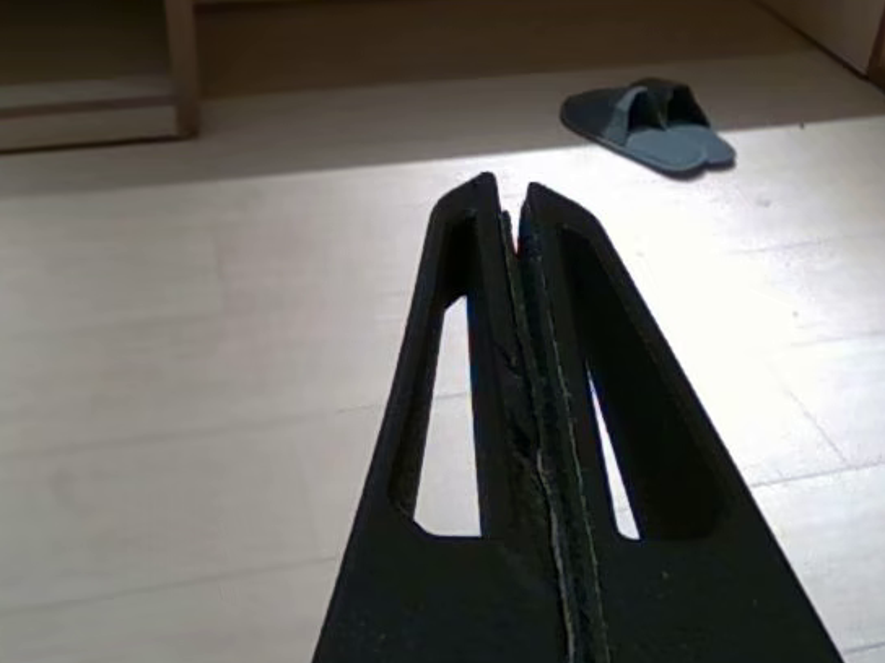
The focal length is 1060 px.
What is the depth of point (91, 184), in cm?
148.6
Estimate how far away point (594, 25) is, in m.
2.050
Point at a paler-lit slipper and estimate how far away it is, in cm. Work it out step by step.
Location: (617, 116)
Edge pixels: (576, 94), (703, 154)
Size in pixels = sqrt((703 - 576)**2 + (154 - 94)**2) = 140 px
True size ~ 22.9 cm
Distance = focal length * true size / size in pixels = 1060 * 22.9 / 140 = 173.4 cm
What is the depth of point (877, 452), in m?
1.091
